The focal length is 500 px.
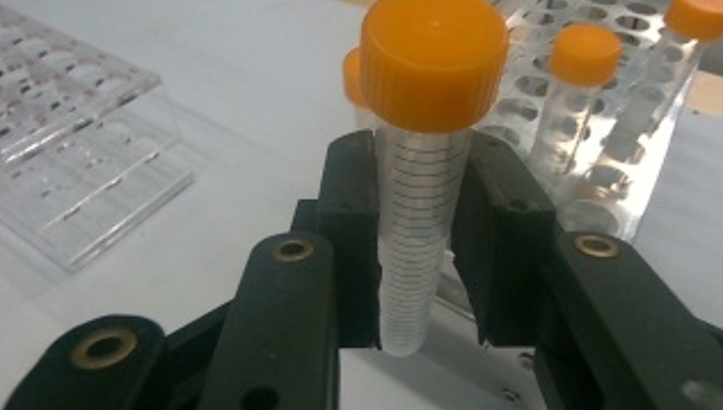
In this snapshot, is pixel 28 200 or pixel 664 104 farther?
pixel 28 200

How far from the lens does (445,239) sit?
0.310 ft

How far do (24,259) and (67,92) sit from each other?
0.088 meters

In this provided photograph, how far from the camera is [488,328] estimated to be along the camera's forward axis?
8.4 cm

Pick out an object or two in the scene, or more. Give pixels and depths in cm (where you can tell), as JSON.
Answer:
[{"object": "clear rack", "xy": [33, 133]}, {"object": "capped tube", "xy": [422, 188], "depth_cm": 7.9}, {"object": "tube rack", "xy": [605, 120], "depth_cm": 20.9}]

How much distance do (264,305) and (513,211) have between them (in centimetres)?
3.9

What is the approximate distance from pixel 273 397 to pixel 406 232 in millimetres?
43

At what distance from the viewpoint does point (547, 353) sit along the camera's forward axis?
7.8cm

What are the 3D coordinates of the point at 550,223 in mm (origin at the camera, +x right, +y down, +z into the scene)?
(29, 3, 76)

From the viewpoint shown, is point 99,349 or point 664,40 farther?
point 664,40

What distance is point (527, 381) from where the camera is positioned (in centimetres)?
18.3

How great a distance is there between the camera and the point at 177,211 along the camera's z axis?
27.5 cm

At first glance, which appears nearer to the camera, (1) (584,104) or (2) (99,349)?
(2) (99,349)

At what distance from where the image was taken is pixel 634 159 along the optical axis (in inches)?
7.61

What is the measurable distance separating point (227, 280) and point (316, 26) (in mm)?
259

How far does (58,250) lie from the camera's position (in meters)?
0.256

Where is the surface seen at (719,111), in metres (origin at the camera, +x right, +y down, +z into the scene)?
(0.275, -0.072, 0.366)

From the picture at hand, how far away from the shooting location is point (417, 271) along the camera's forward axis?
0.315ft
